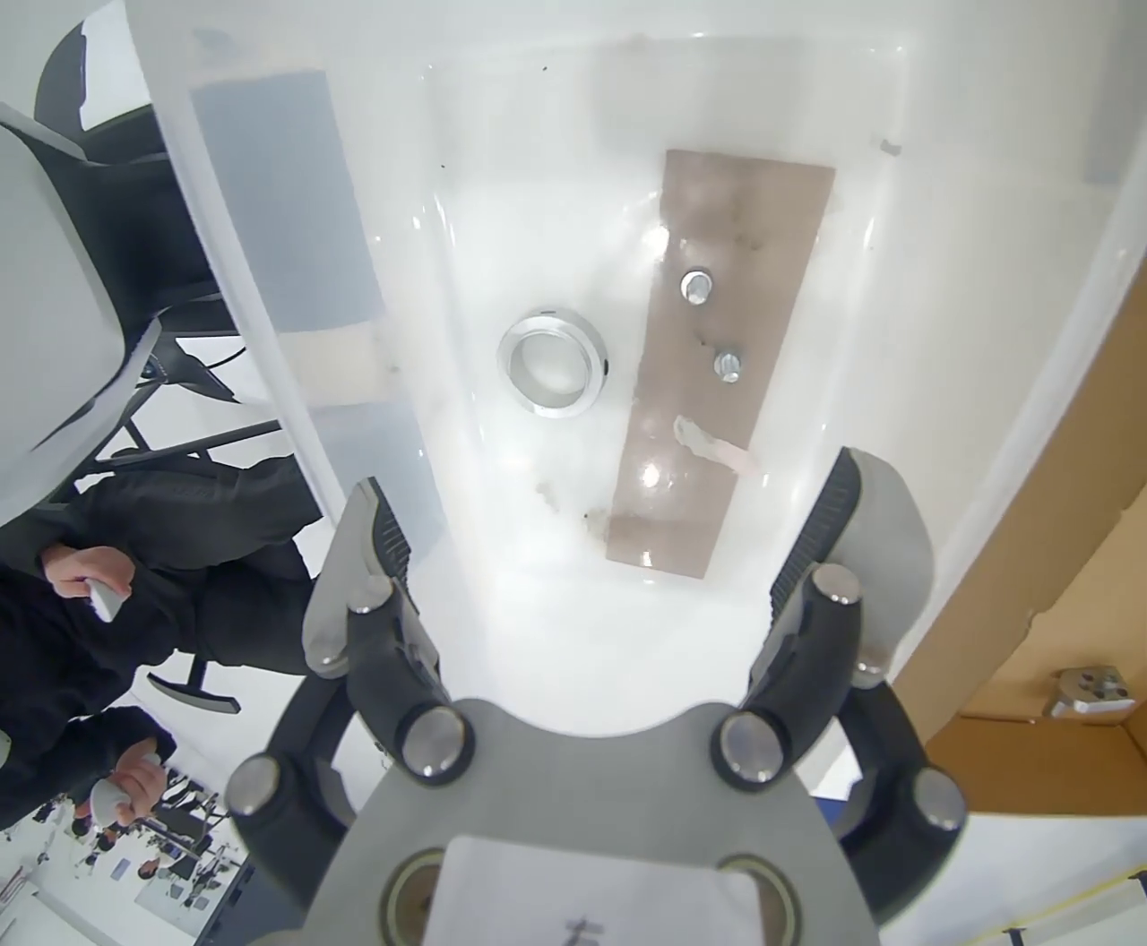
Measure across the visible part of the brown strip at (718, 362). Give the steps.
Actual span: about 21.3 cm
Endpoints: (685, 575), (751, 158)
Span in the image = sqrt((751 - 685)^2 + (575 - 158)^2) = 422 px
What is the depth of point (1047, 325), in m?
0.162
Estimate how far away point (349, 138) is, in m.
0.165
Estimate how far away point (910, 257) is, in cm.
15.8
